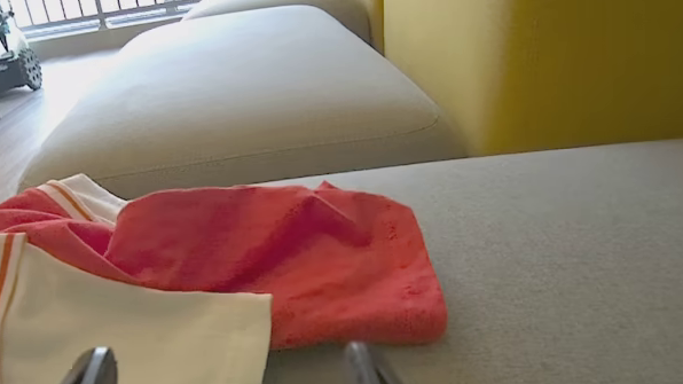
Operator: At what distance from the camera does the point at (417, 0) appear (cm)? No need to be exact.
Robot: Around 102 cm.
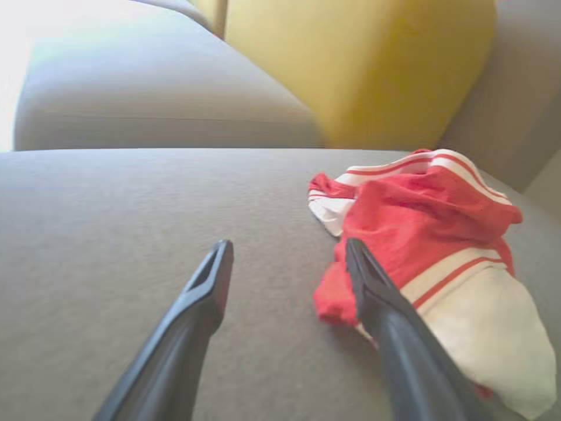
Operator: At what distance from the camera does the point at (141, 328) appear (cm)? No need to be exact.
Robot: Around 17 cm.
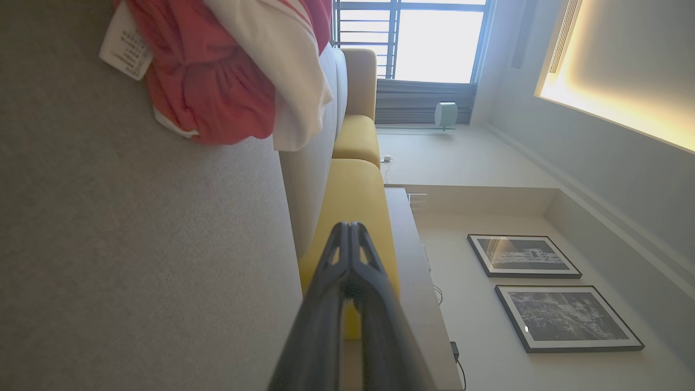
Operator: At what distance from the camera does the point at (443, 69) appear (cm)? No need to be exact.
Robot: Around 329 cm.
